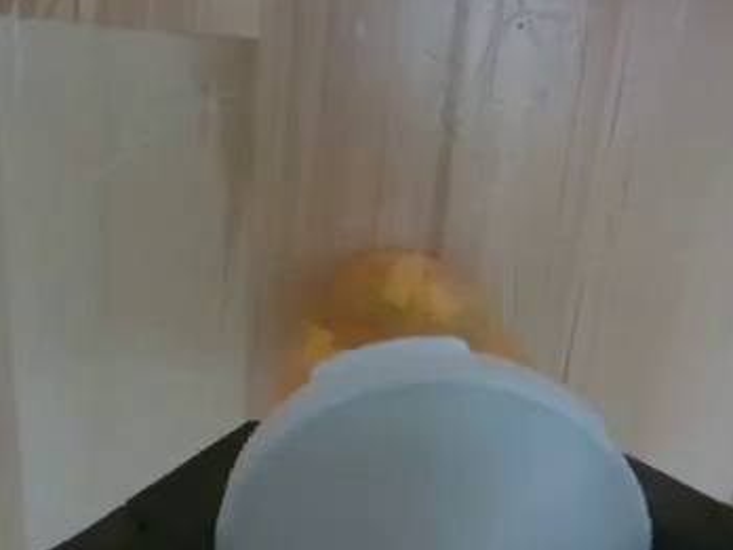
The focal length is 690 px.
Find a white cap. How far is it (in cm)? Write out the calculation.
Location: (434, 513)
Edge pixels: (218, 521), (647, 521)
Size in the image = 647 - 218 = 429 px
True size ≈ 4.4 cm
Depth = focal length · true size / size in the image = 690 · 4.4 / 429 = 7.1 cm
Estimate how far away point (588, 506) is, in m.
0.07
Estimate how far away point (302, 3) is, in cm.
11.3
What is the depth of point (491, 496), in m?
0.07
